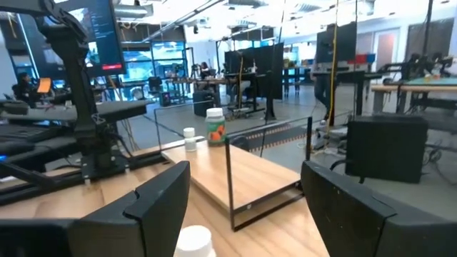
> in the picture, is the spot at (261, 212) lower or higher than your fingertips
lower
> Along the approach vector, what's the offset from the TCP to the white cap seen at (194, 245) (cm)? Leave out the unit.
10.1
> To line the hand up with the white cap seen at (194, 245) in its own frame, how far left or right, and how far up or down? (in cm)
left: 4.7, down: 15.7
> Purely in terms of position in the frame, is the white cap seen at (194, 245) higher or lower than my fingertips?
lower
